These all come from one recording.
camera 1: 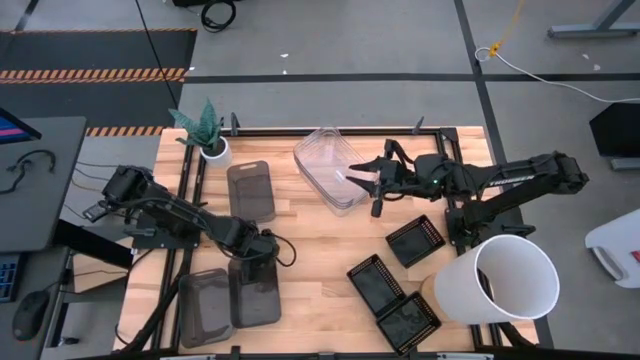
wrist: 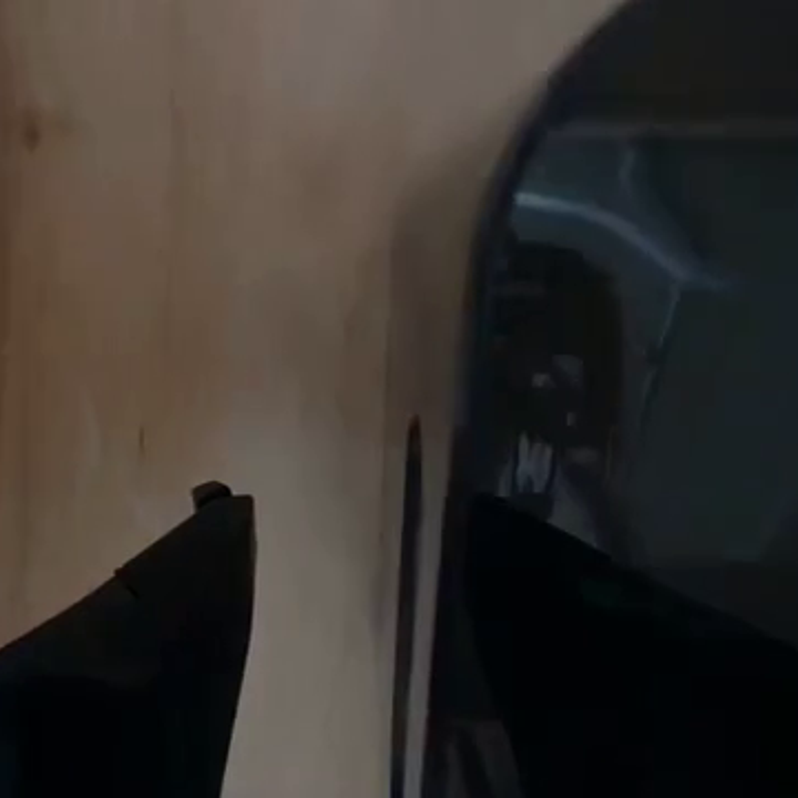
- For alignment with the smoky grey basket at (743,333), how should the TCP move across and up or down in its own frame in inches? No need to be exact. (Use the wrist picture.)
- Right 3 inches / up 1 inch
